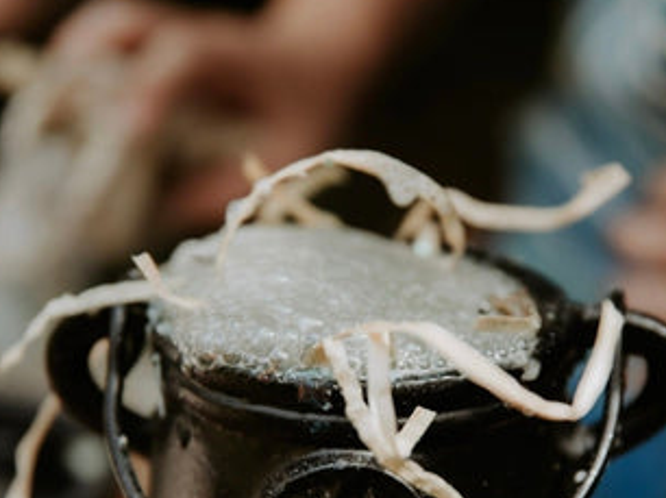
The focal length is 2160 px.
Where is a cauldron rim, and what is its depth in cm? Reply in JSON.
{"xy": [403, 388], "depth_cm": 45.8}
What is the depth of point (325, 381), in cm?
46.0
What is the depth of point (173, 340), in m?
0.483
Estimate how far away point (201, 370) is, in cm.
47.1
